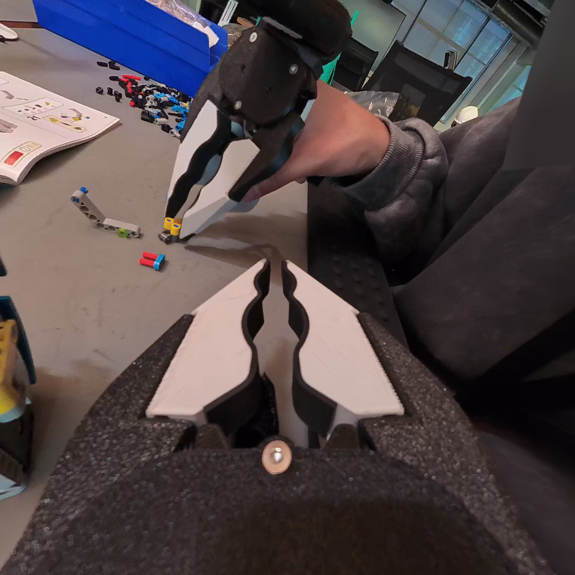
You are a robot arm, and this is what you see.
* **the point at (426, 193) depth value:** 278 mm
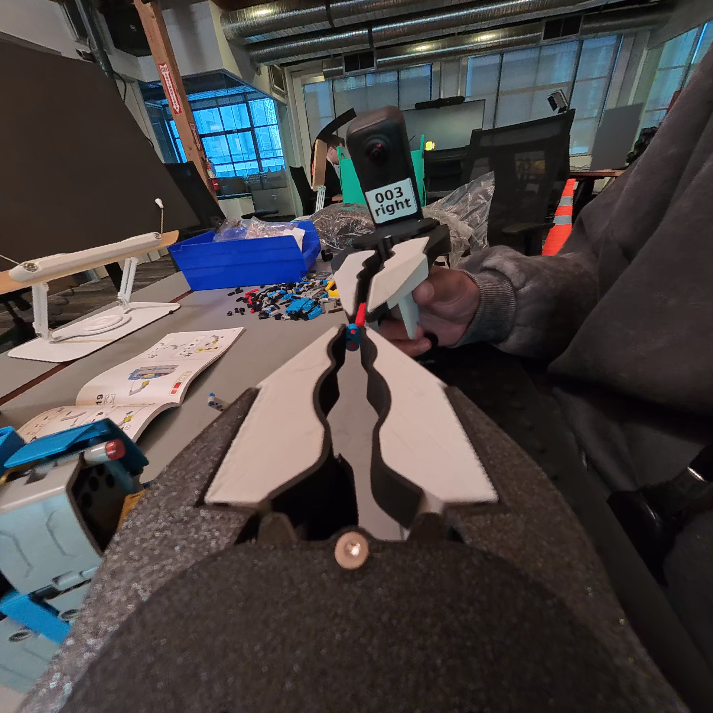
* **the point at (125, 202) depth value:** 504 mm
